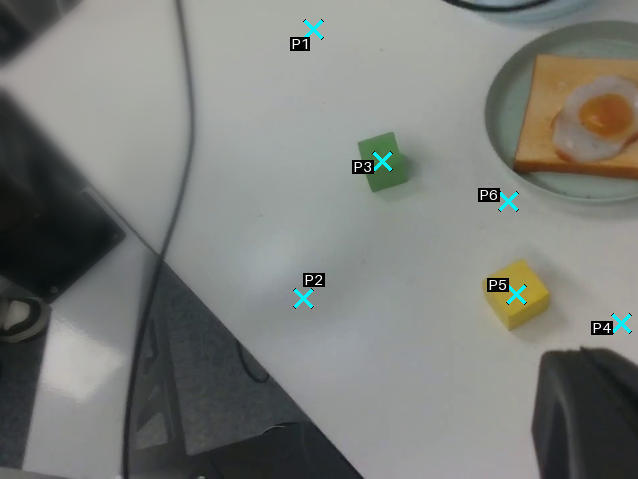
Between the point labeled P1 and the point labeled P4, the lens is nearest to the point labeled P4.
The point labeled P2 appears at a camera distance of 53.5 cm.
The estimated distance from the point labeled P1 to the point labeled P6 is 31.1 cm.
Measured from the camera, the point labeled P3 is 52.9 cm away.
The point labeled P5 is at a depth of 44.4 cm.
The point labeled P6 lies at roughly 51.9 cm from the camera.
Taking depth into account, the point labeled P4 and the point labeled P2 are 25.6 cm apart.
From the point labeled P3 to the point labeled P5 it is 16.5 cm.
